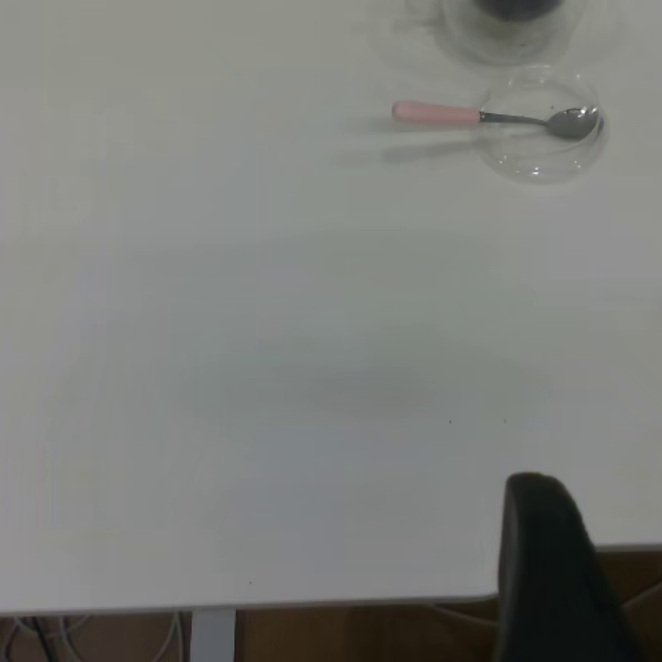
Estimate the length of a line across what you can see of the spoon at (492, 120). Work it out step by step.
True size ≈ 14.2 cm
Edge pixels: (393, 117), (596, 124)
Size in pixels = sqrt((596 - 393)^2 + (124 - 117)^2) = 203 px
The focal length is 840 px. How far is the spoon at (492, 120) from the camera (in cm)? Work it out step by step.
Depth = focal length * true size / size in pixels = 840 * 14.2 / 203 = 58.8 cm
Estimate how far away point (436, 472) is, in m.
0.475
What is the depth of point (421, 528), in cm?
46.1
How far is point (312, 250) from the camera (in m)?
0.540
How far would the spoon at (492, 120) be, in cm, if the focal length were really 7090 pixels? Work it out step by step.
Depth = focal length * true size / size in pixels = 7090 * 14.2 / 203 = 496.0 cm
